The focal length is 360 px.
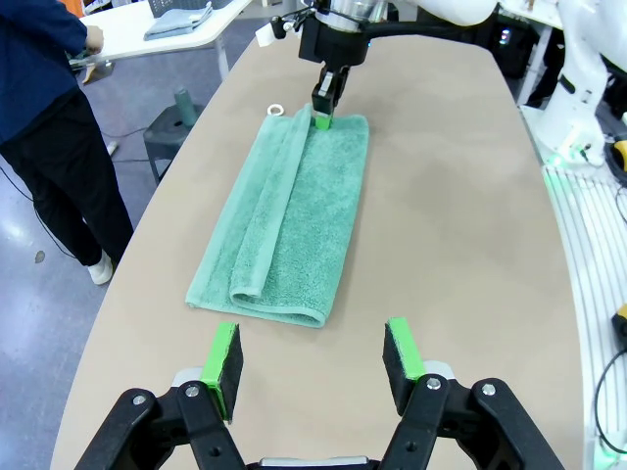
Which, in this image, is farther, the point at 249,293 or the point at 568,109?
the point at 568,109

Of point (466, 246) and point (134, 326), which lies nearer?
point (134, 326)

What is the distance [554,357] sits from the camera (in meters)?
0.329

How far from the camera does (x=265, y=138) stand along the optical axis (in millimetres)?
542

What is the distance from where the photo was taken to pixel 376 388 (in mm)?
331

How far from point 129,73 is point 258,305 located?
3.037 m

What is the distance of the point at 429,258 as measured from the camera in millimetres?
412

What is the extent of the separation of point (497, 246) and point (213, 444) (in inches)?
17.14

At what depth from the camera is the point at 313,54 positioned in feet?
1.443

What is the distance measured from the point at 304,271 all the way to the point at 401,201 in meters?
0.165

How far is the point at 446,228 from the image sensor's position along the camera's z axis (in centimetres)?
43.6

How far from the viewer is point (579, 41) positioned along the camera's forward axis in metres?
0.508

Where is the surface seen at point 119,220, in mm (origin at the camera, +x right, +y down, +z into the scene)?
(-653, -71, 1083)

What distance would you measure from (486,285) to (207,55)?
2900mm

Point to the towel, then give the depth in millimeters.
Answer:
(285, 216), 452 millimeters

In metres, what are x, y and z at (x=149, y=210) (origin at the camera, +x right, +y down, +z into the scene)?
(-0.233, -0.046, 0.473)

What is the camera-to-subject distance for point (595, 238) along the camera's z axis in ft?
1.897

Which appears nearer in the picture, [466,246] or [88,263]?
[466,246]
